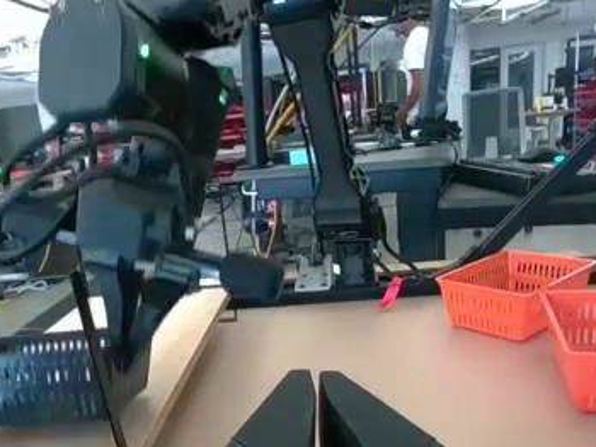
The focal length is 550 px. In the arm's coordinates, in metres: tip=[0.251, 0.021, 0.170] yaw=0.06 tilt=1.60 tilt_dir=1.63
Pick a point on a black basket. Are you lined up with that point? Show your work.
Black basket: pixel (7, 378)
Spot straight below the gripper: below the image
Error right in the image ~ -0.197 m
Error up in the image ~ 0.235 m
Image right, in the arm's axes = (cos(yaw), sin(yaw)) = (cos(0.06), sin(0.06)) = (0.998, 0.060)
Image up, in the arm's axes = (-sin(yaw), cos(yaw)) = (-0.060, 0.998)
Move = error right * image right + error up * image up = -0.197 * (0.998, 0.060) + 0.235 * (-0.060, 0.998) = (-0.211, 0.223) m
Goal = tip + move = (0.251, 0.021) + (-0.211, 0.223) = (0.040, 0.244) m
Length of the move = sqrt((-0.211)**2 + 0.223**2) = 0.307 m
Lined up (within 0.02 m)? 0.307 >= 0.02, so no
